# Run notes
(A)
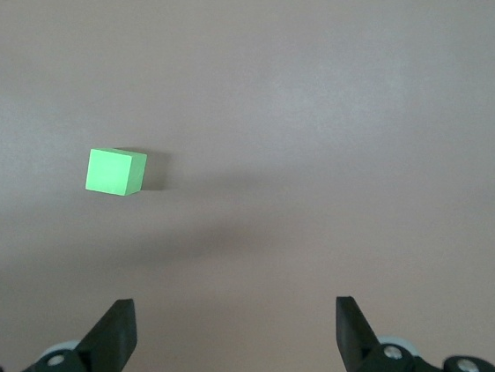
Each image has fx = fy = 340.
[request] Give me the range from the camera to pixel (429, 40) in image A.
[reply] Roughly 19.2 in.
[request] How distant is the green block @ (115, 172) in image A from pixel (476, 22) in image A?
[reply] It comes to 22.3 in.
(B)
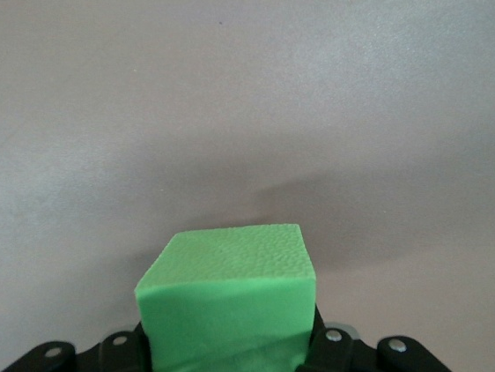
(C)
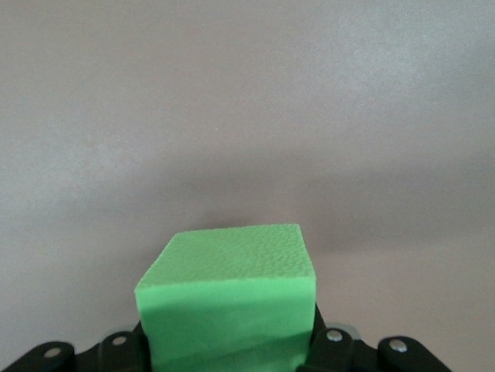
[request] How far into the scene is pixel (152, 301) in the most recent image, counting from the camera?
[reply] I'd estimate 4.5 in.
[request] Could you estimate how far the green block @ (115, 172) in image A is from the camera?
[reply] 18.8 in, roughly.
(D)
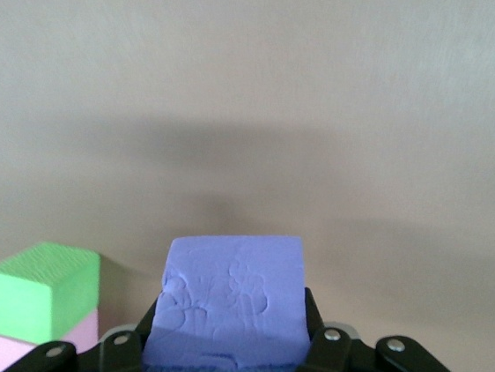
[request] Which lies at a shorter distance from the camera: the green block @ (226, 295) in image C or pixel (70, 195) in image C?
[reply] That would be the green block @ (226, 295) in image C.
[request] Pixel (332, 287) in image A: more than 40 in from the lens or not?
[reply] No
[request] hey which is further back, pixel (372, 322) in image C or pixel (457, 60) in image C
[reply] Farther: pixel (372, 322) in image C
